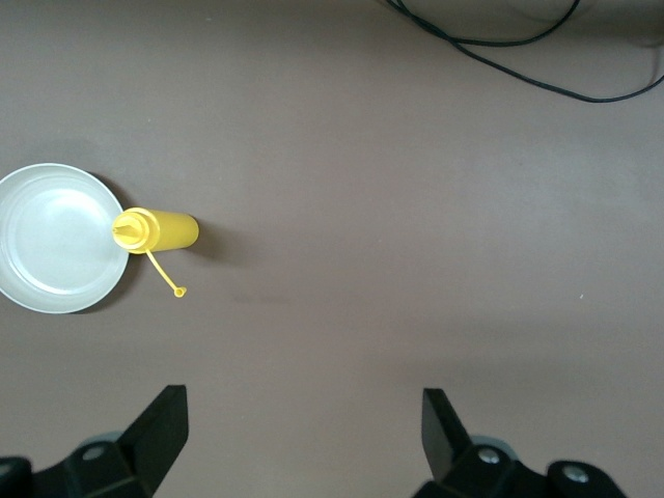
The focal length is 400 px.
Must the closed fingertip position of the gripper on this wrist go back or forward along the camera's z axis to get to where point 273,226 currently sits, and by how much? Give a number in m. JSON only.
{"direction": "forward", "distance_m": 0.389}

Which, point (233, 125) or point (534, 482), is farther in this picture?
point (233, 125)

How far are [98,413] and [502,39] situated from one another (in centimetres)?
76.8

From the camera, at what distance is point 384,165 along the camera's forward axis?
0.550 meters

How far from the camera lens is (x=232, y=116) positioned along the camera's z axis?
21.36 inches

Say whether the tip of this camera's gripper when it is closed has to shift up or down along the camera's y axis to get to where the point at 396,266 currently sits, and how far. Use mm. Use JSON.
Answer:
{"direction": "up", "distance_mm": 38}

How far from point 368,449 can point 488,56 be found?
0.575m

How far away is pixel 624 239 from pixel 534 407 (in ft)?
0.889

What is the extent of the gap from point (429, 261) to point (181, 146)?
37.5cm

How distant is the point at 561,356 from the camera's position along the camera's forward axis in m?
0.571

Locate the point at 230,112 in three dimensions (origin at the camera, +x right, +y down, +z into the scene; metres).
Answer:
(-0.141, -0.187, 0.542)

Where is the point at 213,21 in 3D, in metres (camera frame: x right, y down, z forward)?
(-0.163, -0.308, 0.535)

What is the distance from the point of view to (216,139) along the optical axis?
1.786 feet

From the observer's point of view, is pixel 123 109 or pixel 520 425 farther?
pixel 520 425

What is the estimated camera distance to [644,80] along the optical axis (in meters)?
0.549

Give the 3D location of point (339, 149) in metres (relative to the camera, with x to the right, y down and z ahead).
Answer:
(0.007, -0.137, 0.547)

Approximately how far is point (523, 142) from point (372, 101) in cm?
21.6

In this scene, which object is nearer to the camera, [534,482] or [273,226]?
[534,482]

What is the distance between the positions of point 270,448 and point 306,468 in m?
0.060

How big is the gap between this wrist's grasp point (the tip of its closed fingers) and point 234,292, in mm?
415

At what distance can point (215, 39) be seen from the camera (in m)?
0.536

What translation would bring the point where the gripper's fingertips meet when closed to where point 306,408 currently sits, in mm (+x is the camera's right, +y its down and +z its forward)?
(-29, 164, 406)

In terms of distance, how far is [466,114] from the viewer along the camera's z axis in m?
0.549

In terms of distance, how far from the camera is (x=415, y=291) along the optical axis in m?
0.562

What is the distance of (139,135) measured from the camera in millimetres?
543
